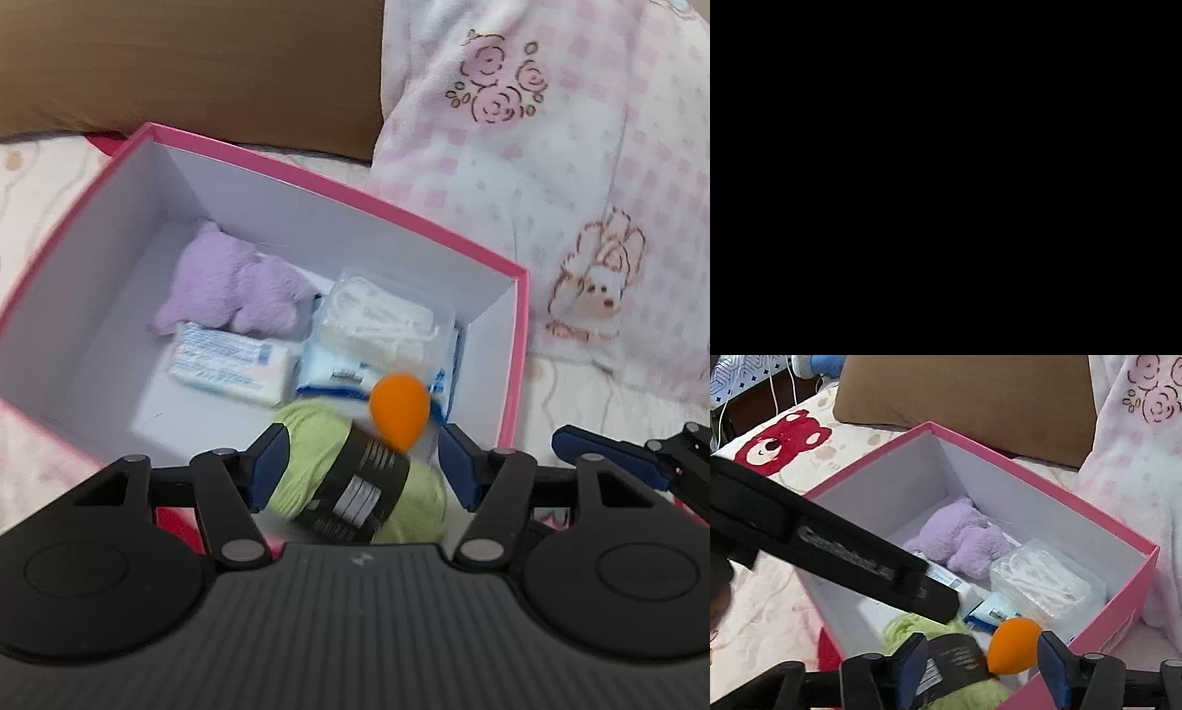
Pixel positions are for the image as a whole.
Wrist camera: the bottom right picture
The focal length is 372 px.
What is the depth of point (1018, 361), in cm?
34.2
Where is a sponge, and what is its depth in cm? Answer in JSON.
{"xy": [1013, 645], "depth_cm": 22.0}
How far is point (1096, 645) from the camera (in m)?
0.206
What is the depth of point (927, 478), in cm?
36.1
